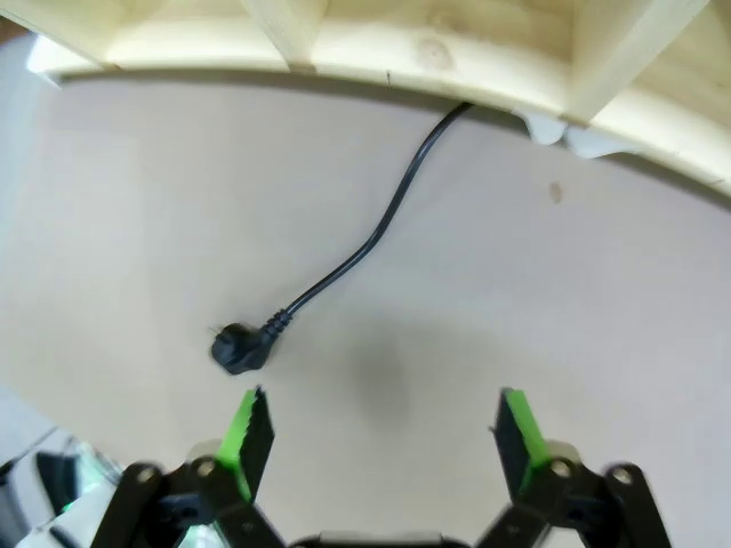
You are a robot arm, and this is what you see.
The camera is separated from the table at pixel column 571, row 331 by 28.9 cm.
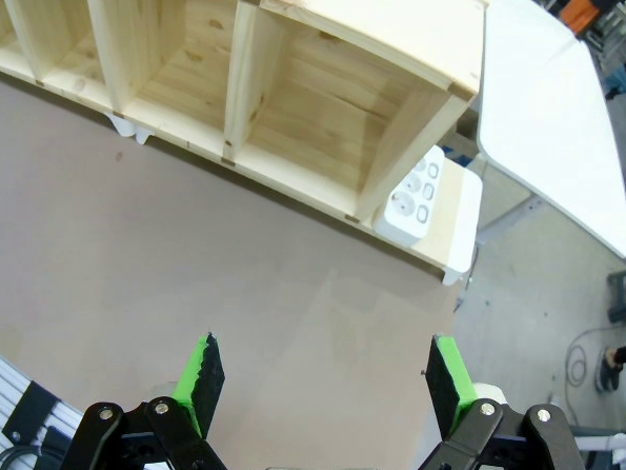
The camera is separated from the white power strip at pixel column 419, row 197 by 54.0 cm.
